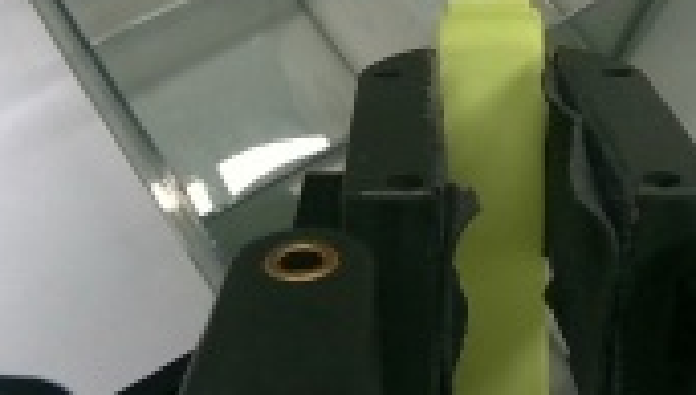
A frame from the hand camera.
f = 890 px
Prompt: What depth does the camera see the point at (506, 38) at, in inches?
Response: Around 4 in.

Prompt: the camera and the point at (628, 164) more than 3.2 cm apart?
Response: yes

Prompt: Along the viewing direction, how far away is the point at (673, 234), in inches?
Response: Around 3 in.

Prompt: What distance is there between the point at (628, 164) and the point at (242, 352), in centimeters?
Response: My estimate is 4 cm.

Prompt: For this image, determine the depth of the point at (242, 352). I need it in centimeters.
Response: 7 cm from the camera.

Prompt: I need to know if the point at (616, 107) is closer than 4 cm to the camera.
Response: no

